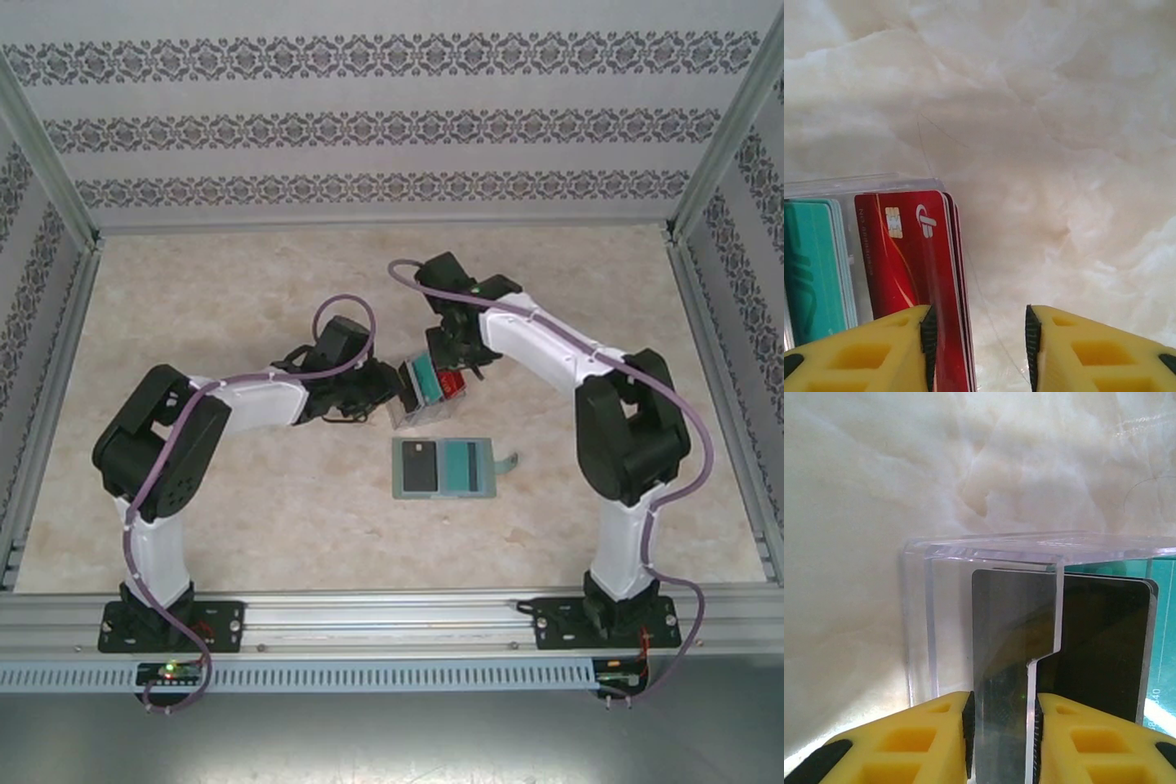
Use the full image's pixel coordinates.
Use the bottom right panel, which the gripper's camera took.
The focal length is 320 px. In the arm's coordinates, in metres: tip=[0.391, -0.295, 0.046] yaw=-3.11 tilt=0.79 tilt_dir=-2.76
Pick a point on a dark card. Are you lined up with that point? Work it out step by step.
Dark card: pixel (1104, 645)
Going straight down, the gripper lands at: (1003, 707)
Gap right in the image ≈ 0.023 m
Gap up in the image ≈ 0.018 m
Image right, in the arm's axes = (cos(yaw), sin(yaw)) = (cos(-3.11), sin(-3.11)) = (-1.000, -0.032)
Image up, in the arm's axes = (-sin(yaw), cos(yaw)) = (0.032, -1.000)
Move = gap right × image right + gap up × image up = 0.023 × (-1.000, -0.032) + 0.018 × (0.032, -1.000) = (-0.022, -0.019) m
Goal = tip + move = (0.391, -0.295) + (-0.022, -0.019) = (0.369, -0.314) m
Distance to move = √((-0.022)² + (-0.019)²) = 0.029 m
Lined up (within 0.02 m)? 0.029 ≥ 0.02, so no
